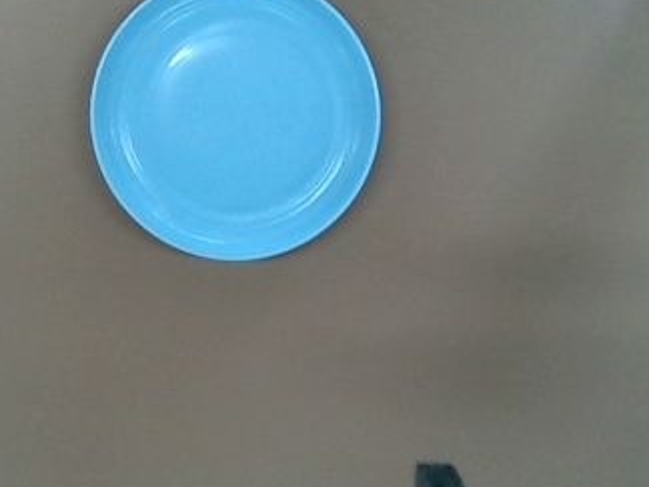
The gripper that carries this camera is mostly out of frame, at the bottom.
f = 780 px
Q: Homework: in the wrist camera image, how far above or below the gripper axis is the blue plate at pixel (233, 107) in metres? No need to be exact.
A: up by 0.08m
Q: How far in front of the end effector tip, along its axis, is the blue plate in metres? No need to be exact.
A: 0.40m
